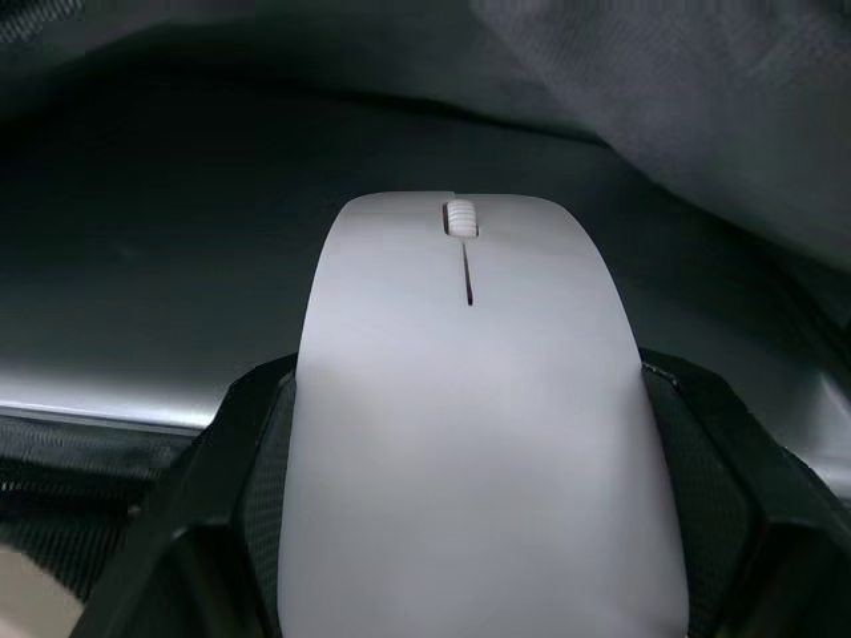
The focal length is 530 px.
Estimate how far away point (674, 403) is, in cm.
7.5
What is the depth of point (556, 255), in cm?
9.8
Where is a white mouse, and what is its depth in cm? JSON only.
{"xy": [476, 492], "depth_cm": 7.2}
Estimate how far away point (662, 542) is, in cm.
7.0
